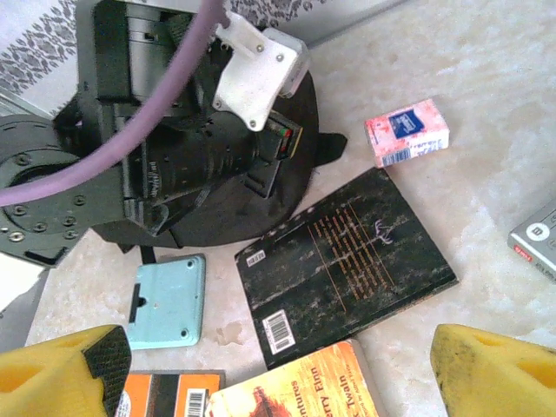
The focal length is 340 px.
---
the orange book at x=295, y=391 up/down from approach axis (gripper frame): down: 22 cm
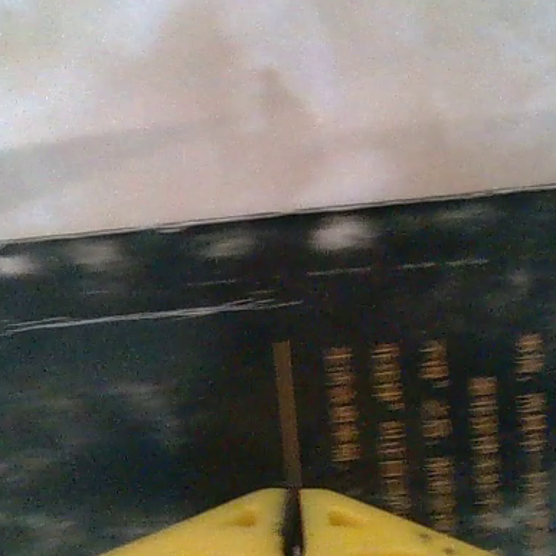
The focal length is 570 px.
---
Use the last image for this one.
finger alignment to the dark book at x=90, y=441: left: 3 cm, then up: 1 cm
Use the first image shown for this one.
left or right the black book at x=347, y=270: right
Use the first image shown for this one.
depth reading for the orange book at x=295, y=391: 32 cm
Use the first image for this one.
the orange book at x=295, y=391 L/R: right
